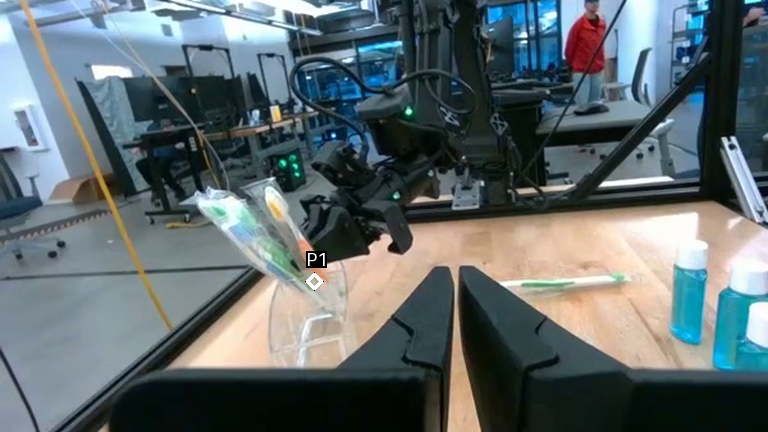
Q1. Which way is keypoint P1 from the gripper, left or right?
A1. left

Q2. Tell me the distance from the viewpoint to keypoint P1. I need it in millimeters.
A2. 377 mm

